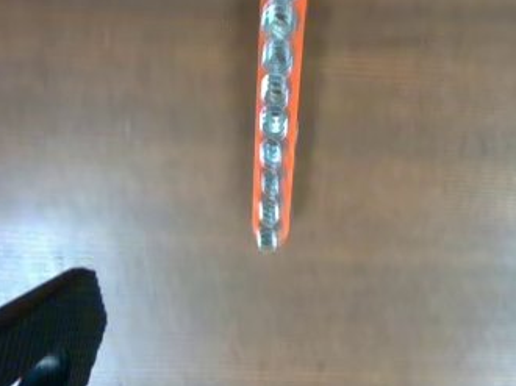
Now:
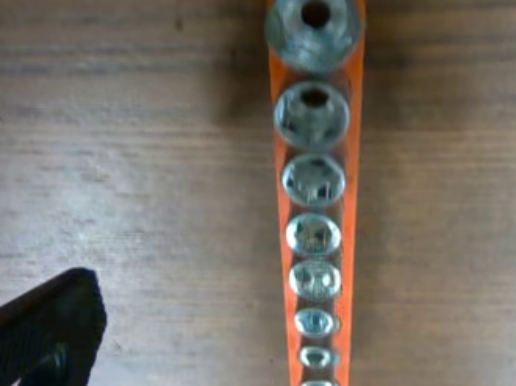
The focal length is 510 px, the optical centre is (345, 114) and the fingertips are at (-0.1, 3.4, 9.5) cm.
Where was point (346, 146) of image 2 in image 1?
[295, 42]
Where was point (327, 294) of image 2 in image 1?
[280, 136]
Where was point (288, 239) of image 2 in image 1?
[261, 94]
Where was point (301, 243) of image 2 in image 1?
[268, 94]
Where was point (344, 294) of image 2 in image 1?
[290, 143]
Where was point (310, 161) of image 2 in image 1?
[276, 47]
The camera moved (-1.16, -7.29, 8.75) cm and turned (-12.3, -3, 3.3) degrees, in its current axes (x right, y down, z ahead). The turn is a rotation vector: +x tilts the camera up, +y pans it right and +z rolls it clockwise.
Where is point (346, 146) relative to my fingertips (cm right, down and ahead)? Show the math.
Match in image 1: (295, 42)
Lens distortion: small
Without the rotation = (295, 42) rotated by (12.3, 3, -3.3) degrees = (312, -72)
Parallax in y = -72 − 146 = -218 px
Pixels from centre = -72 − 114 = -186 px
Depth = (focal length × move down − pixels from centre × move ahead) ÷ parallax = (510 × (-7.29) − (-186) × 8.75) ÷ (-218) = (-3717.9 − (-1627.5)) ÷ (-218) = -2090.4 ÷ (-218) = 9.6 cm
Right of the camera = (x − centre x) × depth ÷ focal length = (346 − 345) × 9.6 ÷ 510 = 0.0 cm
Down from the camera = (y − centre y) × depth ÷ focal length = (146 − 114) × 9.6 ÷ 510 = 0.6 cm
From the fingertips = (right, down, depth) − fingertips = (0.0, 0.6, 9.6) − (-0.1, 3.4, 9.5) = (0.1, -2.8, 0.1) cm
Would closing now pinch that exact spot? no
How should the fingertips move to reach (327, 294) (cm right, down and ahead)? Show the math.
Match in image 1: (280, 136)
Lens distortion: small
Without the rotation = (280, 136) rotated by (12.3, 3, -3.3) degrees = (305, 29)
Parallax in y = 29 − 294 = -265 px
Pixels from centre = 29 − 114 = -85 px
Depth = (focal length × move down − pixels from centre × move ahead) ÷ parallax = (510 × (-7.29) − (-85) × 8.75) ÷ (-265) = (-3717.9 − (-743.75)) ÷ (-265) = -2974.15 ÷ (-265) = 11.2 cm
Right of the camera = (x − centre x) × depth ÷ focal length = (327 − 345) × 11.2 ÷ 510 = -0.4 cm
Down from the camera = (y − centre y) × depth ÷ focal length = (294 − 114) × 11.2 ÷ 510 = 4.0 cm
From the fingertips = (right, down, depth) − fingertips = (-0.4, 4.0, 11.2) − (-0.1, 3.4, 9.5) = (-0.3, 0.6, 1.7) cm
Would closing now pinch that exact spot? maybe
